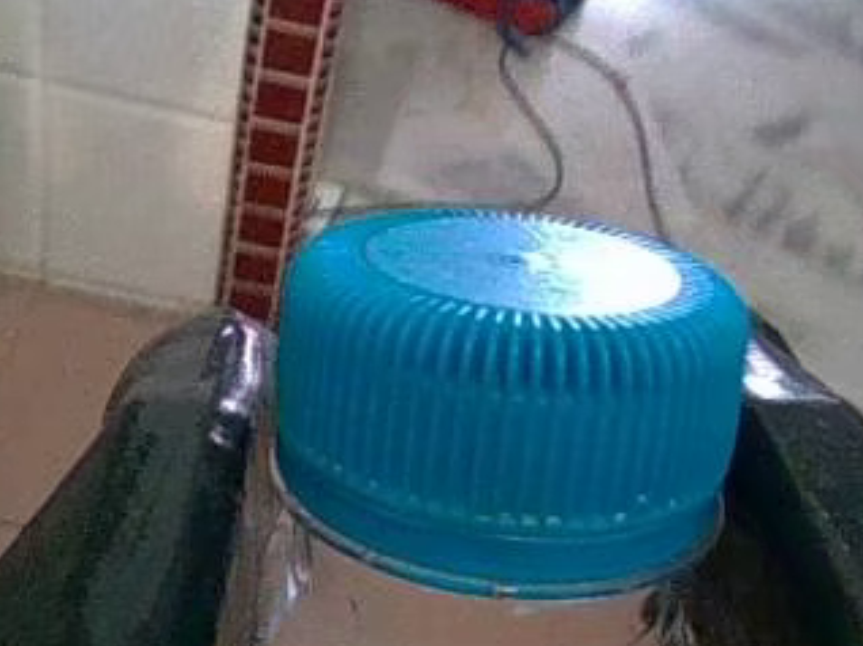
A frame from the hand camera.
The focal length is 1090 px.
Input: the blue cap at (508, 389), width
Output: Best guess: 29 millimetres.
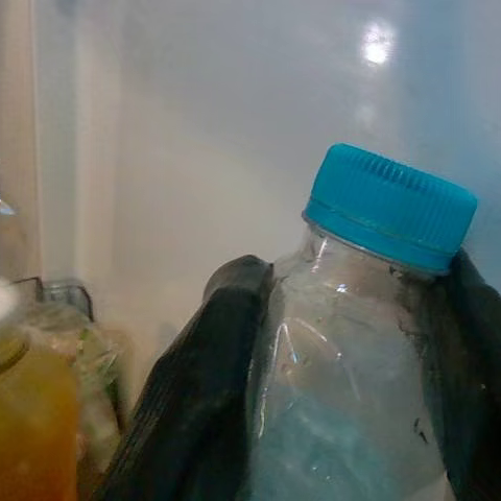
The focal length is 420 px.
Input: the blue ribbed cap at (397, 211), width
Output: Best guess: 17 millimetres.
